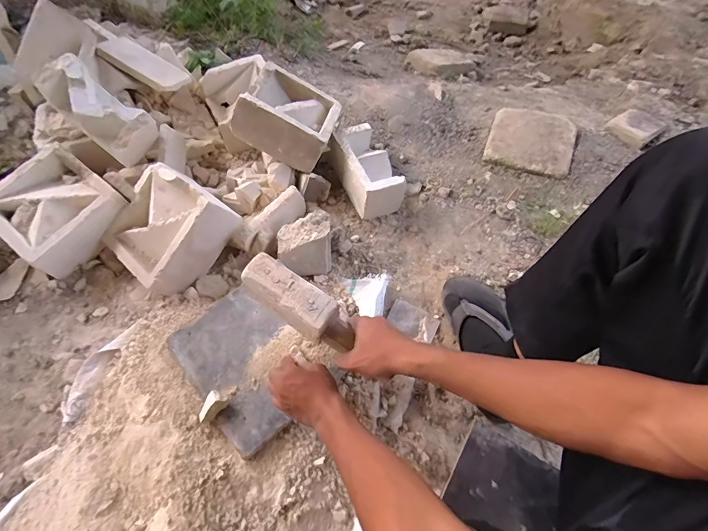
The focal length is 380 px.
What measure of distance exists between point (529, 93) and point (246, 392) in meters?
1.159

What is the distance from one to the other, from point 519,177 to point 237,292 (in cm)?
70.9

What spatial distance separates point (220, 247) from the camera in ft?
2.545

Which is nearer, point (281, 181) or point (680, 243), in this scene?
point (680, 243)

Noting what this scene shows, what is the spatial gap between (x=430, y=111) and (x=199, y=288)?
795 mm

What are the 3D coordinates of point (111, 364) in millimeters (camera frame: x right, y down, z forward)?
(-420, 172, 659)

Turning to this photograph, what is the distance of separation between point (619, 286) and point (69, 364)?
0.819 m

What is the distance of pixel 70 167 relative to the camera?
802mm

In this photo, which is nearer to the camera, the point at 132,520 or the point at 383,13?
the point at 132,520

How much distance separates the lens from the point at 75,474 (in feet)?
1.856

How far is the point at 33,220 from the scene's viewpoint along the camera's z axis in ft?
2.397

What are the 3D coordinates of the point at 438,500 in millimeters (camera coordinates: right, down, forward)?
(74, 207, 336)

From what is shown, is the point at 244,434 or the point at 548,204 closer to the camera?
the point at 244,434

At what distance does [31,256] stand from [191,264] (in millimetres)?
280

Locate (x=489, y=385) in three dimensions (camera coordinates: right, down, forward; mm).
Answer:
(146, 131, 412)

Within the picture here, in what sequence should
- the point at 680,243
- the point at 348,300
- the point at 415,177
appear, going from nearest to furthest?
the point at 680,243 < the point at 348,300 < the point at 415,177

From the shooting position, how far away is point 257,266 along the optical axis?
52.6 centimetres

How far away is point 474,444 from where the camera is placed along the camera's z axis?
52.8 centimetres

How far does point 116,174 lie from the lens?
828 millimetres

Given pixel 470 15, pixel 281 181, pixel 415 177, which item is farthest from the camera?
pixel 470 15

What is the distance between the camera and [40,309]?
0.735 metres

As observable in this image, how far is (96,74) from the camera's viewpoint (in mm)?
907

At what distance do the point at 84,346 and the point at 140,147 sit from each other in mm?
412
